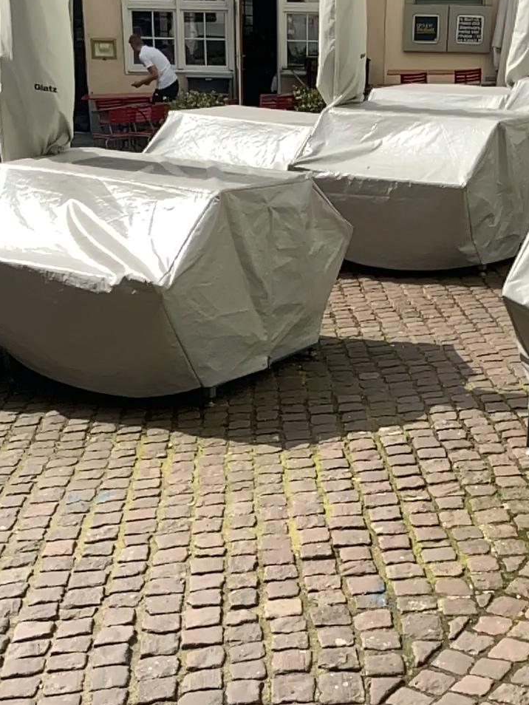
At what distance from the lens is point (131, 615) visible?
3118mm

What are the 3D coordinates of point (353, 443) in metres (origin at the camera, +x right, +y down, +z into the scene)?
(0.32, 0.33, 4.26)

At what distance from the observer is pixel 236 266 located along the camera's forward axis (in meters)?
4.92

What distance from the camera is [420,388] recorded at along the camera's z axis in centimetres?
482

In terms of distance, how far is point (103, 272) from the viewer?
472cm

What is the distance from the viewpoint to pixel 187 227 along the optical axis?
15.7 ft

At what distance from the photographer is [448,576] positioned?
319 cm

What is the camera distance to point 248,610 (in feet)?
10.1

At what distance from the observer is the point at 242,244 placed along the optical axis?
4.92 metres

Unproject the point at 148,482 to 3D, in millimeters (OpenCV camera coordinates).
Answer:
(-399, 448, 4079)

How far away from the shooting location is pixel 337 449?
166 inches
